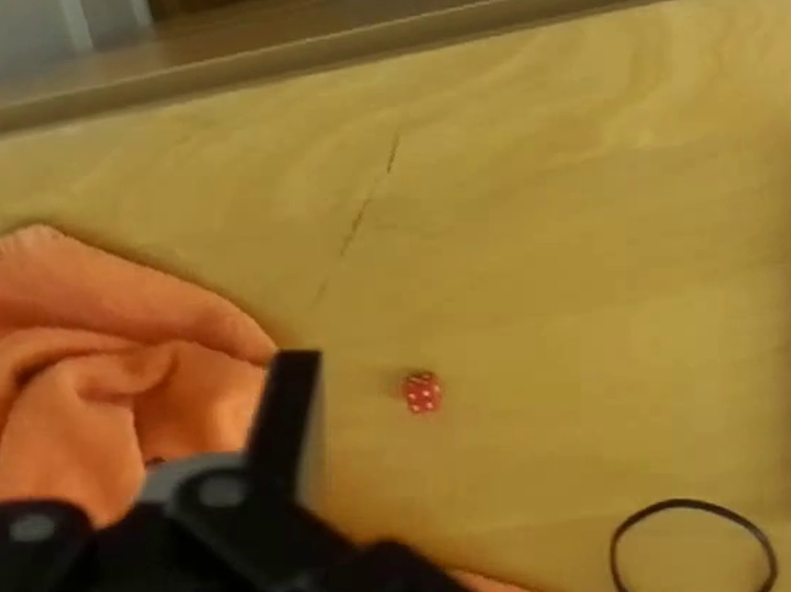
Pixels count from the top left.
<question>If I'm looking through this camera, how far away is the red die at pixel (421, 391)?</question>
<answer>55.5 centimetres, roughly.</answer>
